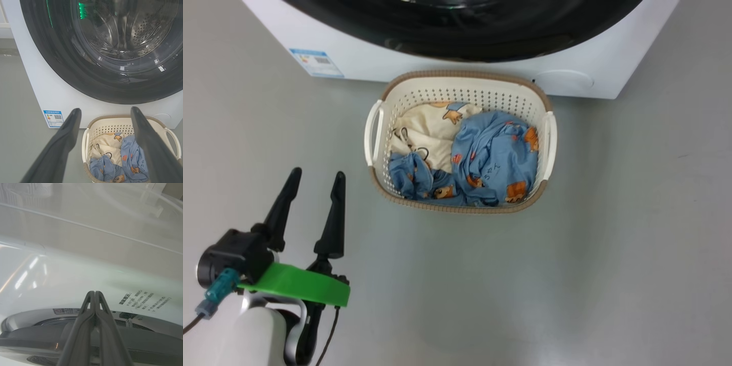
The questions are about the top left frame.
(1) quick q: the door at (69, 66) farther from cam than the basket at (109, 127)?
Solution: no
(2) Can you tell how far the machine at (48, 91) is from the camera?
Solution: I'd say 44.7 centimeters.
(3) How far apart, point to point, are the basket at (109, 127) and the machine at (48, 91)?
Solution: 26.2 centimeters
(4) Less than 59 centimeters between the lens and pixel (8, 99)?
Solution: no
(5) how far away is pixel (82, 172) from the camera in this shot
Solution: It's roughly 46.1 centimeters from the lens.
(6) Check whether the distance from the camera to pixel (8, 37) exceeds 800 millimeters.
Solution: yes
